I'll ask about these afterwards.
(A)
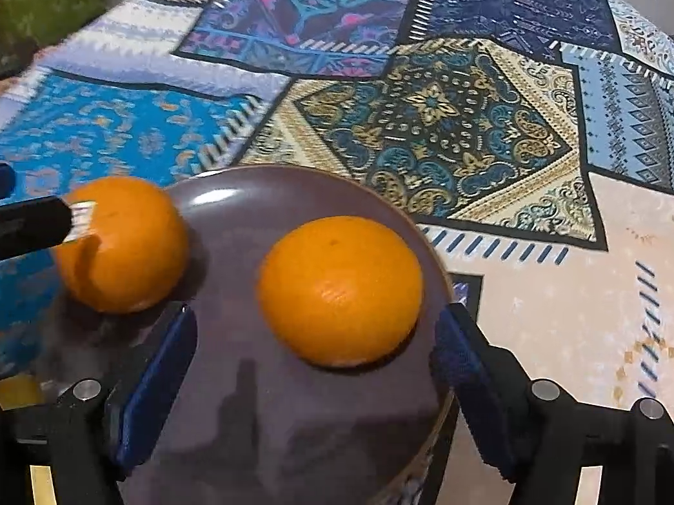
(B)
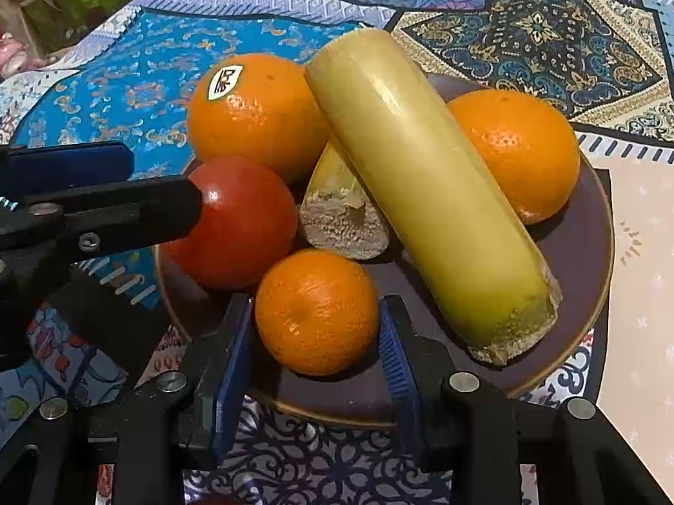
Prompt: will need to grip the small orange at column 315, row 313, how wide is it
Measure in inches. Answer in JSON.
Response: {"answer_in": 1.4}

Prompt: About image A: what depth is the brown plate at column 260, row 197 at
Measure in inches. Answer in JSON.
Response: {"answer_in": 8.6}

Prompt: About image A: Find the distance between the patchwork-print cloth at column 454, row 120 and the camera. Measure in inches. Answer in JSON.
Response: {"answer_in": 9.9}

